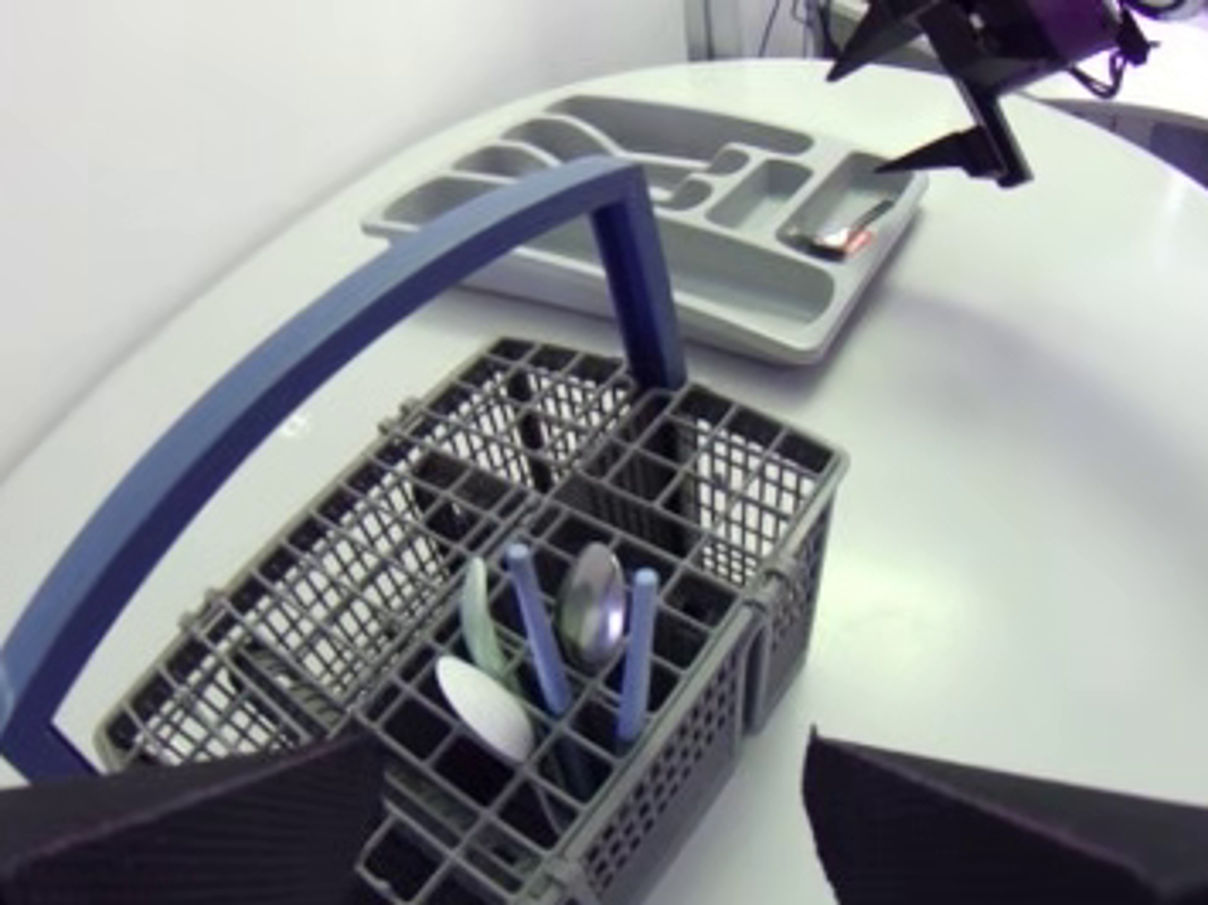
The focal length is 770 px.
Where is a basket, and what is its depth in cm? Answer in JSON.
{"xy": [644, 491], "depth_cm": 24.8}
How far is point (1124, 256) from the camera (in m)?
0.485
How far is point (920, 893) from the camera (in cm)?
7.3
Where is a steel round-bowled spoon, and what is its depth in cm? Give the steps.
Pixel: (590, 600)
Opposite edges: (593, 546), (593, 668)
Span in pixels = 668 - 546 = 122 px
Real span ≈ 3.1 cm
Distance from the camera = focal length * real span / span in pixels = 770 * 3.1 / 122 = 19.6 cm
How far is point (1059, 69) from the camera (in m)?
0.321
